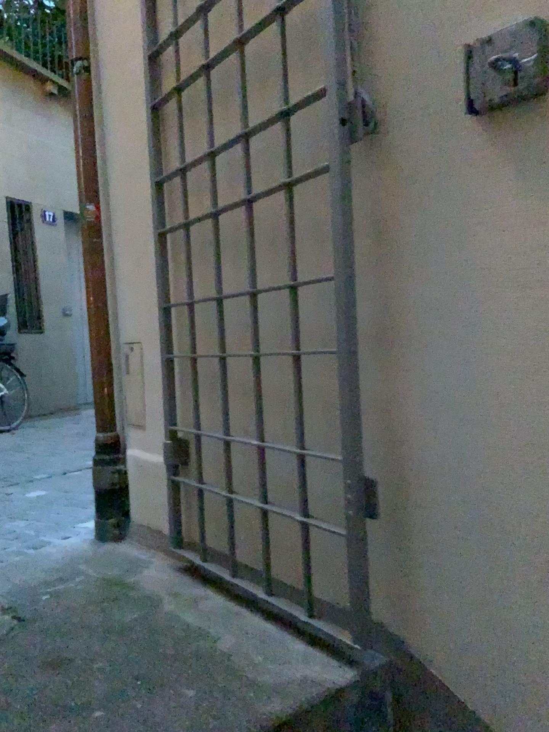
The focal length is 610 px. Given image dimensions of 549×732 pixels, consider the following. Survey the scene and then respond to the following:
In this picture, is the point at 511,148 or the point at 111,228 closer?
the point at 511,148

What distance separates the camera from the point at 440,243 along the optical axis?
1108 mm

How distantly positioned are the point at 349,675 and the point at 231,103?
136 centimetres

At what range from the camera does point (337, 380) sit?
1251mm

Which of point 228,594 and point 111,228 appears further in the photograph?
point 111,228

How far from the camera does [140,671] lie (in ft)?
4.07

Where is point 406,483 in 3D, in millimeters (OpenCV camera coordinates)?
(262, 247, 1204)

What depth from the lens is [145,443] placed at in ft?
6.68

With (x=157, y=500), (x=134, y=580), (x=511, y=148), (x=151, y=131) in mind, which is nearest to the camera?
(x=511, y=148)

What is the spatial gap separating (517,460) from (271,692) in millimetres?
633

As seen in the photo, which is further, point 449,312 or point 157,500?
point 157,500

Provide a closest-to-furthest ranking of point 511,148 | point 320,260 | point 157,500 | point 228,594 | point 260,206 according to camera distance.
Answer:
point 511,148 → point 320,260 → point 260,206 → point 228,594 → point 157,500

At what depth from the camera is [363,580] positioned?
1.31 metres

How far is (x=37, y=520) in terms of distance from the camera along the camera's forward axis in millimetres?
2449

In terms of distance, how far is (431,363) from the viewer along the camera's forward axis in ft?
3.74

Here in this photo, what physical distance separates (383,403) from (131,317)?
3.69 ft

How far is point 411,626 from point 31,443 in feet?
13.3

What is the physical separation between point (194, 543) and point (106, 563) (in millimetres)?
288

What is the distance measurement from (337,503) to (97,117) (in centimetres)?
170

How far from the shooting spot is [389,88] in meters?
1.17

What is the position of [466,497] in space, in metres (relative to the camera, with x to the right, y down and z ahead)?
(0.35, 0.25, 1.10)

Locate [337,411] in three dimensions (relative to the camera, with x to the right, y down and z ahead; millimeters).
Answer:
(133, 111, 1261)

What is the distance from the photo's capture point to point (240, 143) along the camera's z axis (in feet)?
5.08
